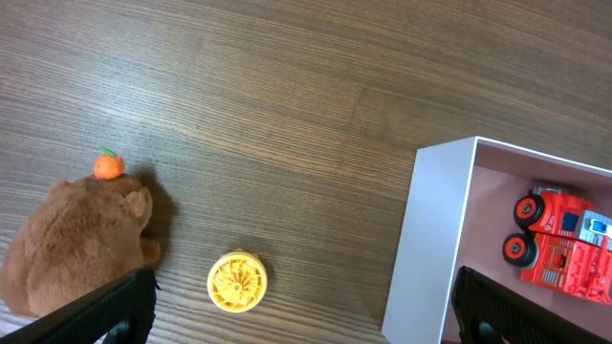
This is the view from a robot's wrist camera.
Input: Would pulling the brown plush near (73, 243) to the right bring it closer to the centre of the photo? Format: JSON
Output: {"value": "yes"}
Input: If the yellow disc near (237, 281) and the brown plush near (73, 243) swapped places, on which side of the yellow disc near (237, 281) would the brown plush near (73, 243) then be in the image, left or right? Format: JSON
Output: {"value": "right"}
